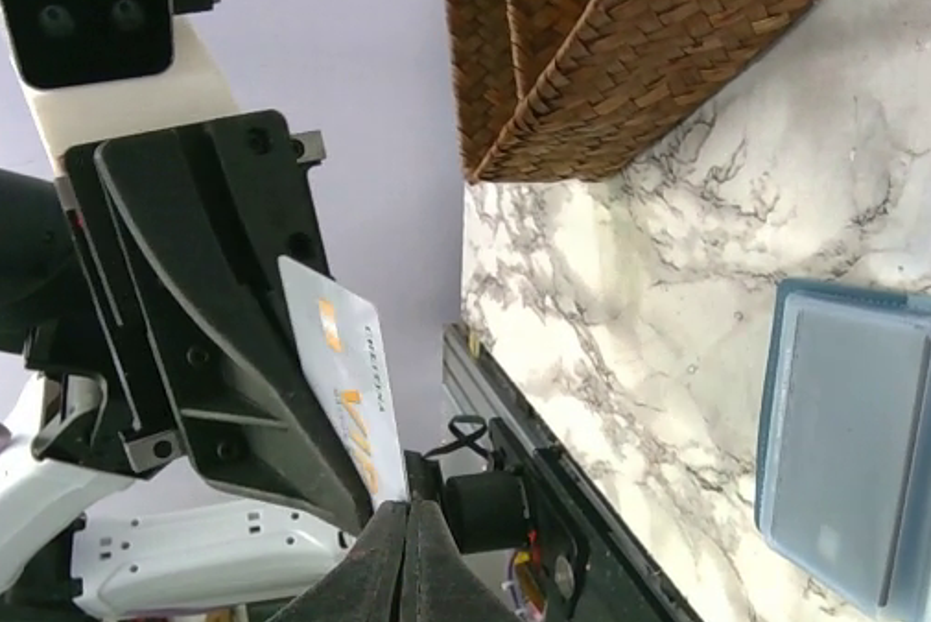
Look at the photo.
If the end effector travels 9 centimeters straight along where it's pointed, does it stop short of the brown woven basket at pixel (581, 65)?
Yes.

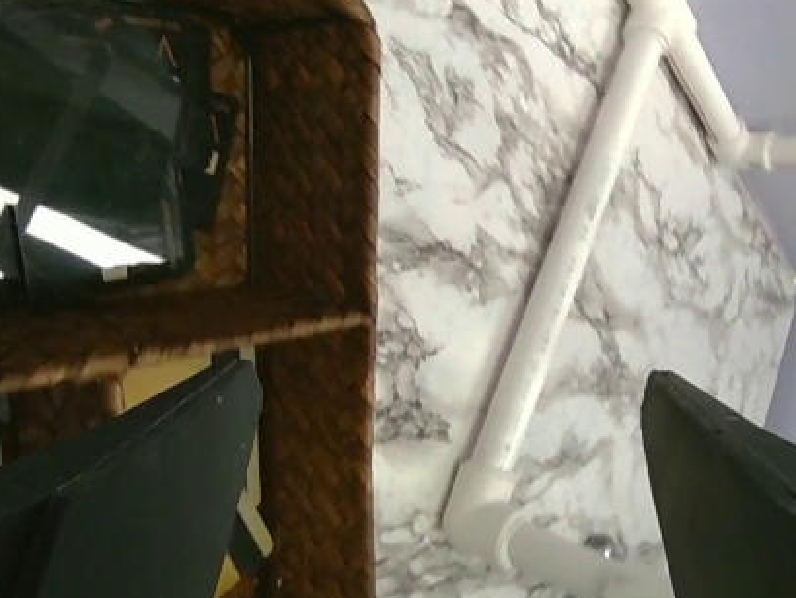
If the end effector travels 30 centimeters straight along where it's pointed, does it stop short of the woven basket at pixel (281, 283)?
No.

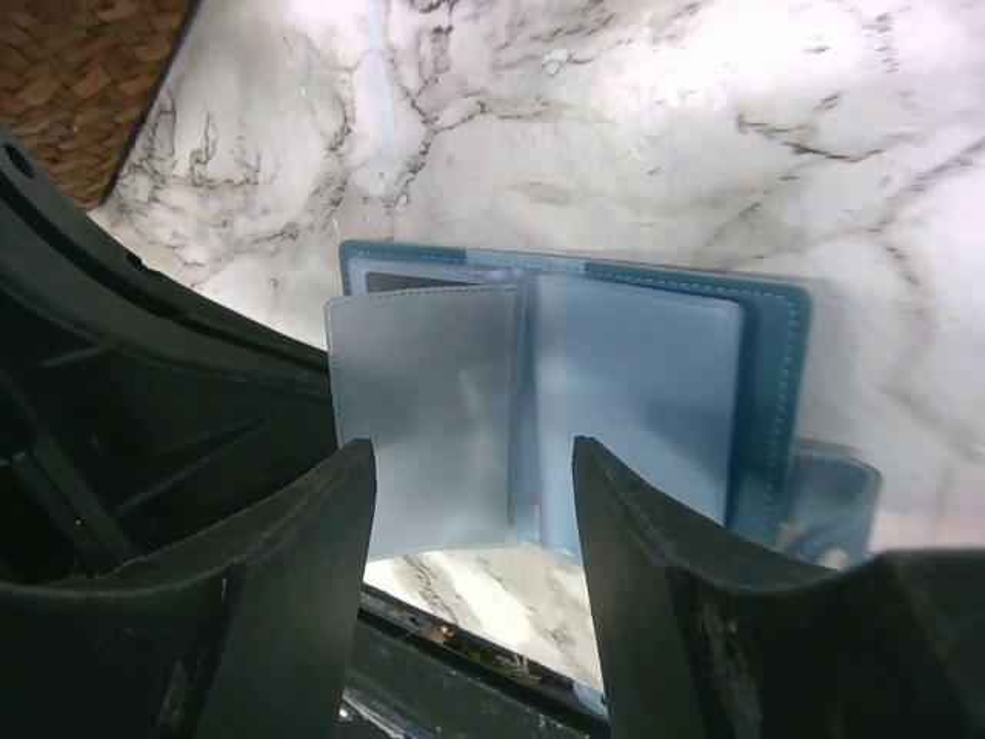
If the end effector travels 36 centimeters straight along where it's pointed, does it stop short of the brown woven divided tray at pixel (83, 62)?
No.

